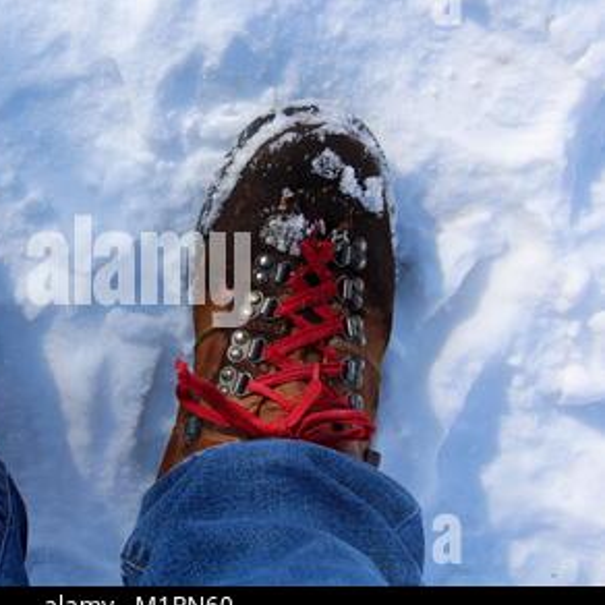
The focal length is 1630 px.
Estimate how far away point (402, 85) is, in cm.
95.9
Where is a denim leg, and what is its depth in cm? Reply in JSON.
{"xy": [274, 521], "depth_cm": 80.6}
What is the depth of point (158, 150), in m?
0.949
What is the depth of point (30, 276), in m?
0.958
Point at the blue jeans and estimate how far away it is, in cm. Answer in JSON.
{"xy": [166, 548], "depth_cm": 81.7}
